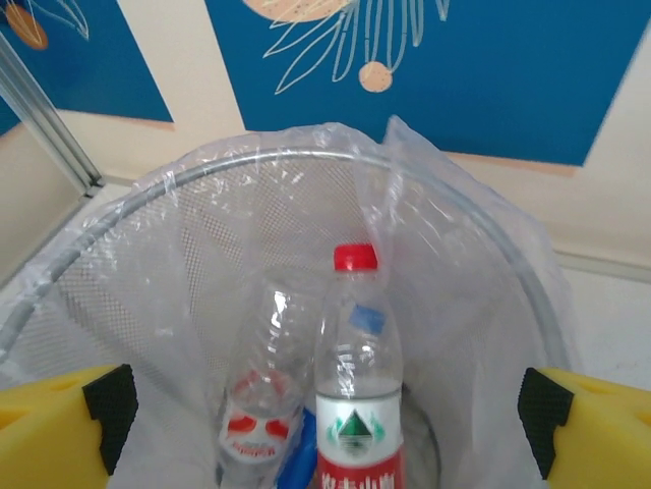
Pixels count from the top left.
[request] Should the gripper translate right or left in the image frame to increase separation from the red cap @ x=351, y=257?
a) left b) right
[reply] a
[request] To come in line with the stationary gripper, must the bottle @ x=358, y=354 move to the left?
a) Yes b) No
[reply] a
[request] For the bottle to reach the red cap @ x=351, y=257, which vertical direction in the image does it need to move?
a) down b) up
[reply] b
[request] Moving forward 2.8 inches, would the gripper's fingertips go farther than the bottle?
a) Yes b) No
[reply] b
